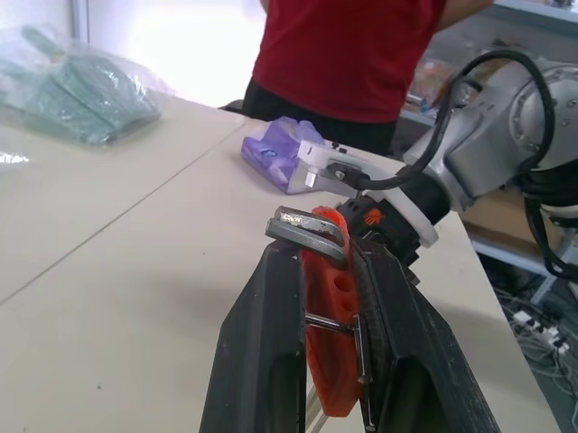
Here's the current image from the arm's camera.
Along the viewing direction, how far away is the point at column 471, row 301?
35.5 cm
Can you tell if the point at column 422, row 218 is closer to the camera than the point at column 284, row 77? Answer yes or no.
yes
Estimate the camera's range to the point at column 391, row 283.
7.2 cm
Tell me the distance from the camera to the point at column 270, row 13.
82.5 cm
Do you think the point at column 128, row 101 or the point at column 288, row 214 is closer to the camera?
the point at column 288, row 214
